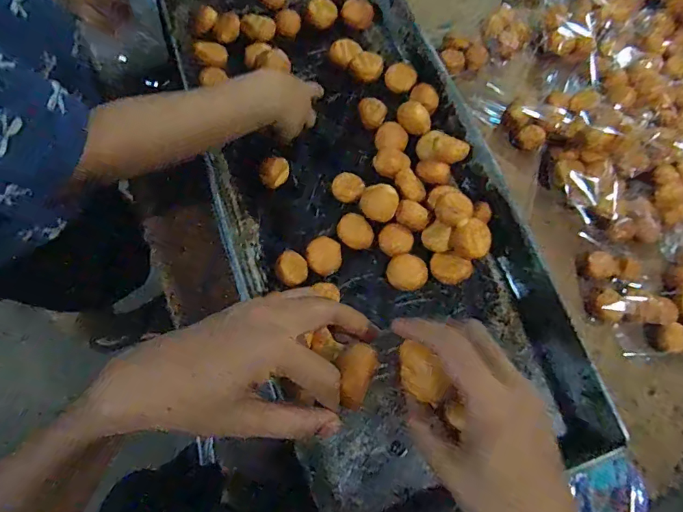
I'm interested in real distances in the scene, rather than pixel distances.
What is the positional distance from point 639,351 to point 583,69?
1.801ft

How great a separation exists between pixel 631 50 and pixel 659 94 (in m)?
0.111

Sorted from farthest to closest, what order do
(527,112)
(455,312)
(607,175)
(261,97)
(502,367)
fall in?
1. (527,112)
2. (607,175)
3. (455,312)
4. (261,97)
5. (502,367)

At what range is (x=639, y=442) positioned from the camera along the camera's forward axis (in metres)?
0.724

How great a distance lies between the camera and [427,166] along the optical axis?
2.152ft

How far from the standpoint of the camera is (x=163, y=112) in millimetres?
484

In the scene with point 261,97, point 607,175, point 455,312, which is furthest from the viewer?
point 607,175

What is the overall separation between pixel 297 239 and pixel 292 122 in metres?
0.158

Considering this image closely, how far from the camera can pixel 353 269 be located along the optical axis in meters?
0.622

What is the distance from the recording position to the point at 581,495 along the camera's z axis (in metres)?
0.544

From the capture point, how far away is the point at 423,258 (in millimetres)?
650

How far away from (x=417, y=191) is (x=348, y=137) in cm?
13.7

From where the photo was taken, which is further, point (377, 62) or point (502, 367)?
point (377, 62)

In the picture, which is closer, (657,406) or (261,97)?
(261,97)

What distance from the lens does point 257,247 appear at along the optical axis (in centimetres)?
61.2

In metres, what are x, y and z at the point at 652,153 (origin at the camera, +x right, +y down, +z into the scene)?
(0.528, -0.174, 0.798)

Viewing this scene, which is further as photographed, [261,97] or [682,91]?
[682,91]

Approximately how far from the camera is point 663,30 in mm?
951

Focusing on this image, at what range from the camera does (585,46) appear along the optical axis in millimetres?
918

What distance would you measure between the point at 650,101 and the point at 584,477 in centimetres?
70.7

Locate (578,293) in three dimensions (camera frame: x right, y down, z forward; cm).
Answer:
(39.5, 6.2, 78.2)

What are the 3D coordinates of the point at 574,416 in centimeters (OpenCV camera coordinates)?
(27.9, 19.3, 56.1)

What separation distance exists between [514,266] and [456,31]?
1.907 ft
